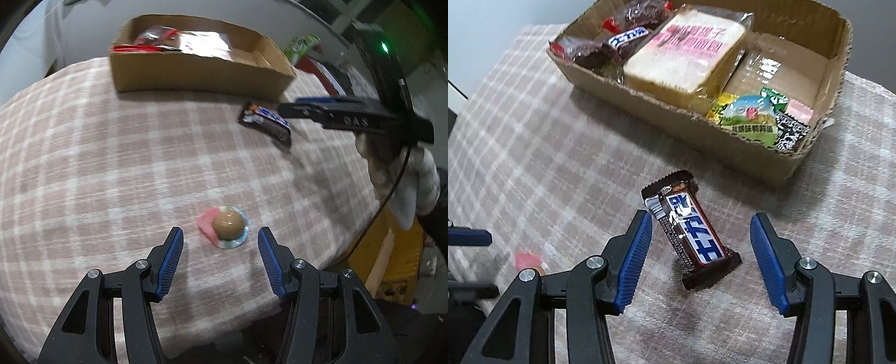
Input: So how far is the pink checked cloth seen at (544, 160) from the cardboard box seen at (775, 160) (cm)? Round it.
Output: ~22cm
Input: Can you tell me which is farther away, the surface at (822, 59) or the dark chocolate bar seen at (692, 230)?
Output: the surface at (822, 59)
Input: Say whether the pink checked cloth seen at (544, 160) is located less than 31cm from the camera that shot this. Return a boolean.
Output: true
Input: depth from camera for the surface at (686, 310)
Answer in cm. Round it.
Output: ~15cm
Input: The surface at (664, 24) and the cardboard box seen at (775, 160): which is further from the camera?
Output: the surface at (664, 24)
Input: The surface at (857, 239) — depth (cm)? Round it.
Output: ~14cm
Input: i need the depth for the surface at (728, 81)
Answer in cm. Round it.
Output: ~19cm
